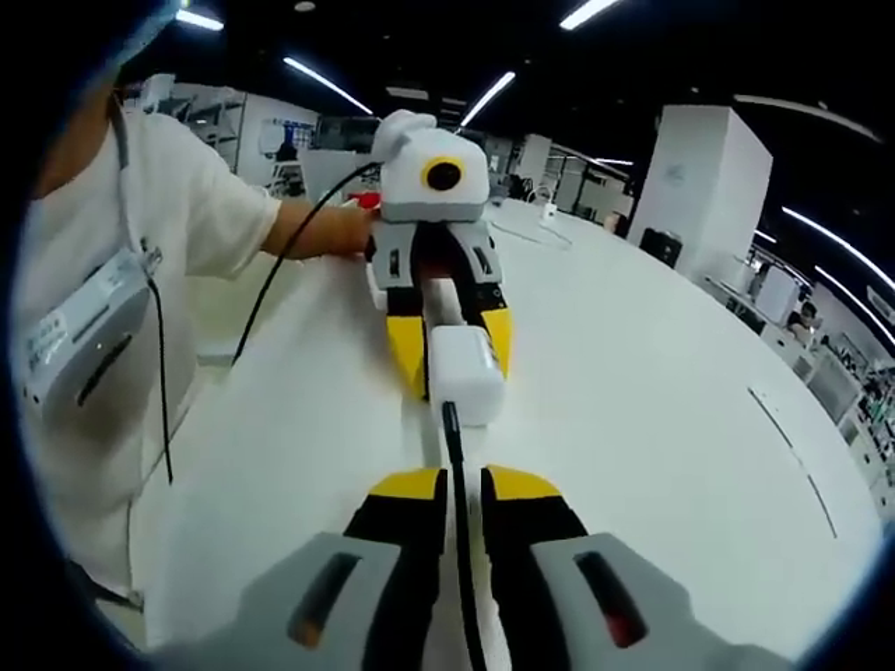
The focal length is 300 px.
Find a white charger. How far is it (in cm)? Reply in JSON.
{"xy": [464, 369], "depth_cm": 14.4}
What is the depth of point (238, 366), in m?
0.15
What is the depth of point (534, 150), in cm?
502.0
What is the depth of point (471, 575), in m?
0.09
